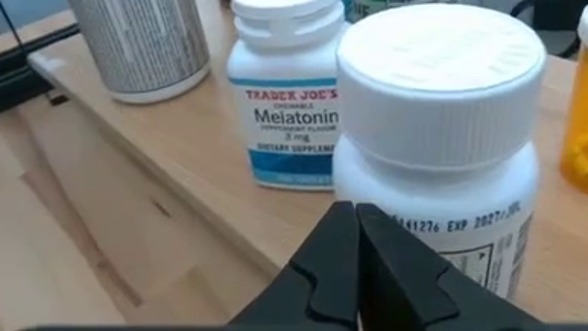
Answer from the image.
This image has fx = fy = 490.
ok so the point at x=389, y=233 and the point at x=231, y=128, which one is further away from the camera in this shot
The point at x=231, y=128
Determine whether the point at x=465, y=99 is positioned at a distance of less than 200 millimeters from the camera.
Yes
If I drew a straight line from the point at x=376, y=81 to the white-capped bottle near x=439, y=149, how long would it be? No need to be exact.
20 millimeters
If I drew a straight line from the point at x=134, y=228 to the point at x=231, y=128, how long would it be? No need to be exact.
79 millimeters
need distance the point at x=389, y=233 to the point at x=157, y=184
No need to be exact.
238 millimeters
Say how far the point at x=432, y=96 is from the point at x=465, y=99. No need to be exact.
6 millimeters
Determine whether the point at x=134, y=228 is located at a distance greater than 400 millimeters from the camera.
No
